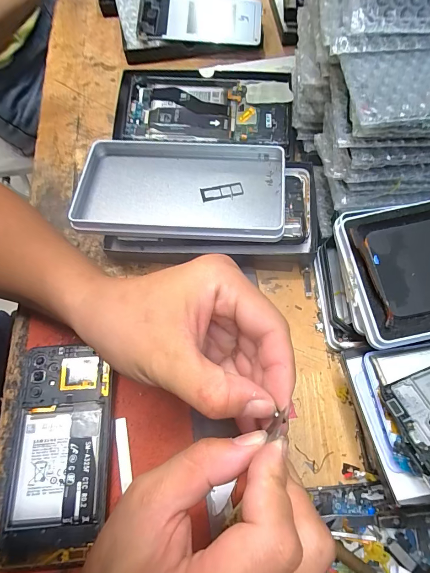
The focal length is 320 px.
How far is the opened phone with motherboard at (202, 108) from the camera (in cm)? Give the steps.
Edge pixels: (117, 98), (291, 116)
True size: about 17.7 cm
Apparent size = sqrt((291 - 117)^2 + (116 - 98)^2) = 175 px
Depth = focal length * true size / apparent size = 320 * 17.7 / 175 = 32.4 cm
